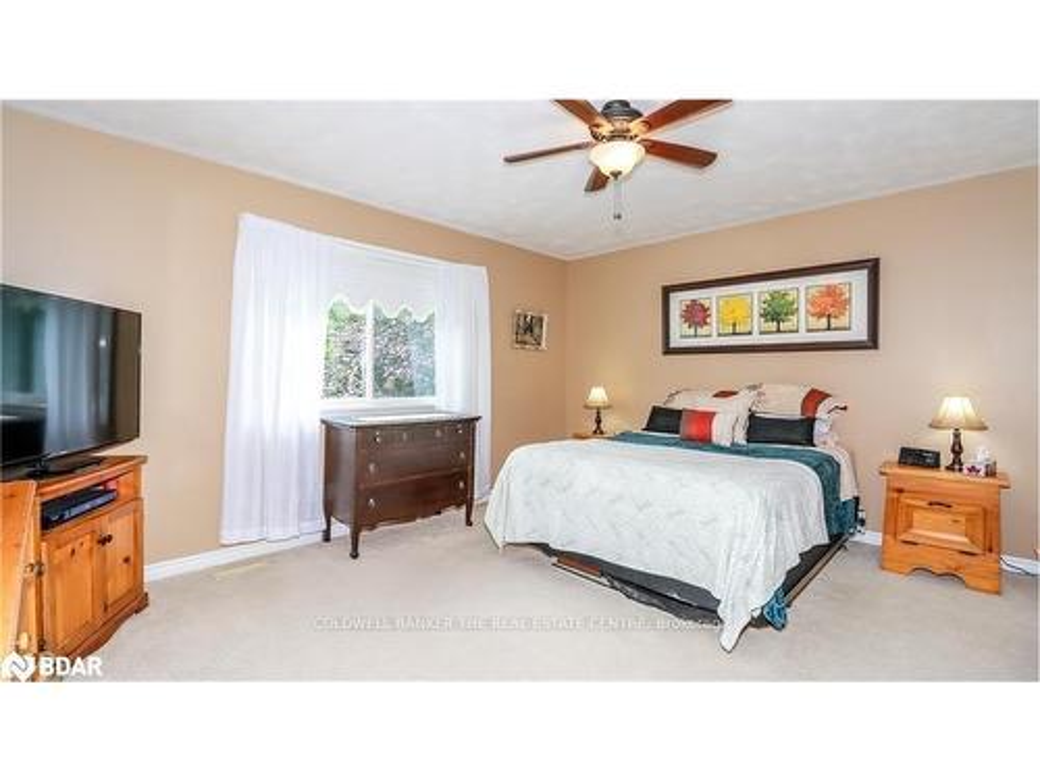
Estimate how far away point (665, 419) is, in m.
4.172
